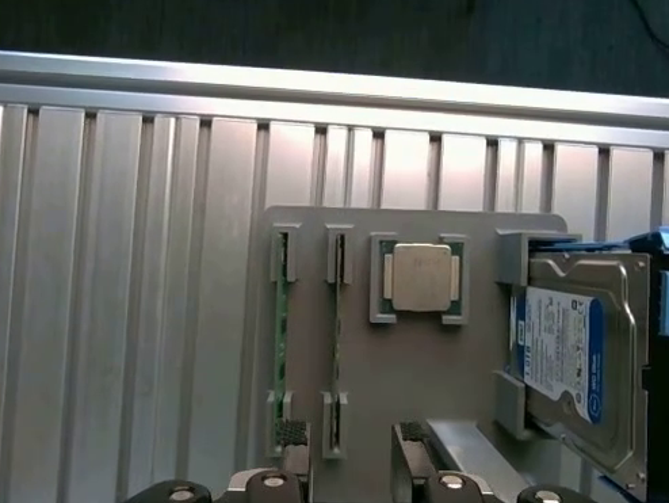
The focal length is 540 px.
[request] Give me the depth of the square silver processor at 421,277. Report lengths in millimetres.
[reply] 349 millimetres
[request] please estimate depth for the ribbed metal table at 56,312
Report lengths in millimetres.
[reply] 359 millimetres
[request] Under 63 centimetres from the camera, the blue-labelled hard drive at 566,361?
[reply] yes
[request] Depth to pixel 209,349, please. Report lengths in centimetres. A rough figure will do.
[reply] 36 centimetres
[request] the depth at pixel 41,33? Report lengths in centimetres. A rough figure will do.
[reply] 118 centimetres
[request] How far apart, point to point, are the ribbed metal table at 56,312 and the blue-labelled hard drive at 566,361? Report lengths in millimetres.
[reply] 321 millimetres
